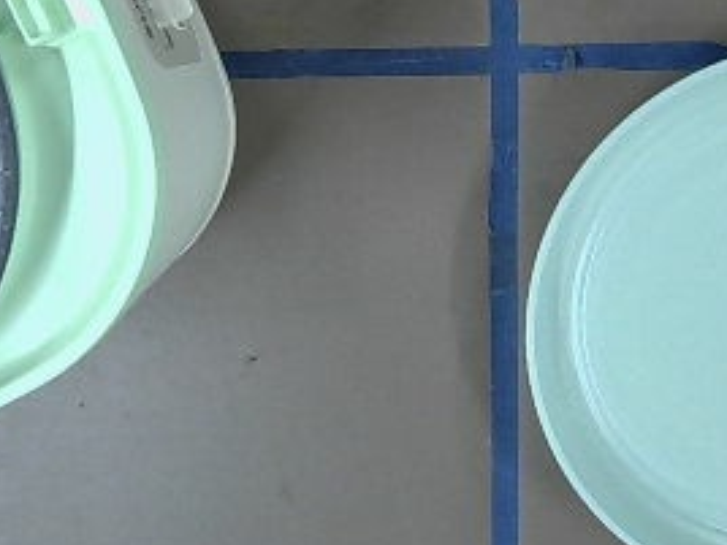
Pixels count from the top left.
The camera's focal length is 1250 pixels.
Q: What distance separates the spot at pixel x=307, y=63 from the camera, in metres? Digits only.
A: 0.454
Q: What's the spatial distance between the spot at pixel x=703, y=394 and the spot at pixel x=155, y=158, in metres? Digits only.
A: 0.238
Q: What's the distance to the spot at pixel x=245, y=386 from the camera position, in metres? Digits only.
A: 0.482
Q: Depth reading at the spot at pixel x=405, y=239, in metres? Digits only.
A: 0.465
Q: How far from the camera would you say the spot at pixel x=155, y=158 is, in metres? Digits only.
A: 0.315
